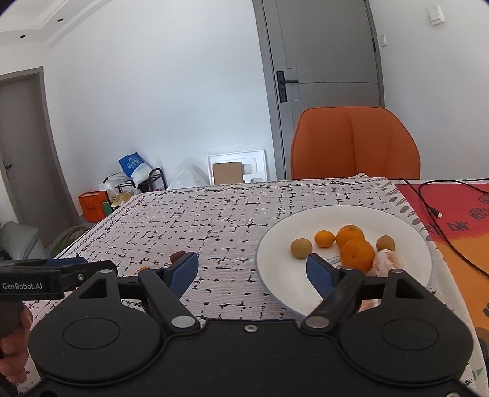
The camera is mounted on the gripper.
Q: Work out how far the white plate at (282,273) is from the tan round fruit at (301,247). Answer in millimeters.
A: That's roughly 43 millimeters.
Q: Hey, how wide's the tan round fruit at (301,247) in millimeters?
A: The tan round fruit at (301,247): about 28 millimeters.
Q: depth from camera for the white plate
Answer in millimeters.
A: Looks like 251 millimeters.
